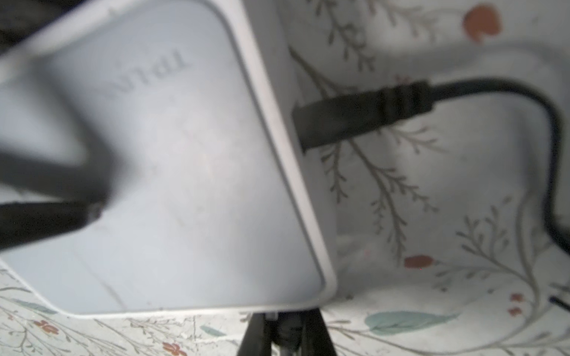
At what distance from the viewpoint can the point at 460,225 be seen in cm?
6.9

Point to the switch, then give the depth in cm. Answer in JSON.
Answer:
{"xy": [175, 167], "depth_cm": 4.9}

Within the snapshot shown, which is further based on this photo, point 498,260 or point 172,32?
point 498,260

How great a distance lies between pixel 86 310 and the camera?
8.4cm

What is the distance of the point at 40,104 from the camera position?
47mm

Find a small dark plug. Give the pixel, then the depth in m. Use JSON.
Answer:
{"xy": [286, 333], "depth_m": 0.079}

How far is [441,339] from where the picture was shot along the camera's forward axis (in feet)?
0.317

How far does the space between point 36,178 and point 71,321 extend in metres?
0.141

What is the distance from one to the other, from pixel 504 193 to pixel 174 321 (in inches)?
5.59

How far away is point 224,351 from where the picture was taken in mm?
134

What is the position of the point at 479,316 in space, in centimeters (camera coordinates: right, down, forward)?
(6.7, 4.4, 8.7)

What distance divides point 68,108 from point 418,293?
4.17 inches

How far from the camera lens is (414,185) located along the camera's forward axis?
6.5cm

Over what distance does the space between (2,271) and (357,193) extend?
0.604ft

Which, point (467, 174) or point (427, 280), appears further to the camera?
point (427, 280)

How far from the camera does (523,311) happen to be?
0.082 metres

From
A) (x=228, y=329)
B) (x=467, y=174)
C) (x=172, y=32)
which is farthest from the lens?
(x=228, y=329)

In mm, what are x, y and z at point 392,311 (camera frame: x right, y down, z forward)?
(39, 46, 94)

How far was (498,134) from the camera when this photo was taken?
0.181ft
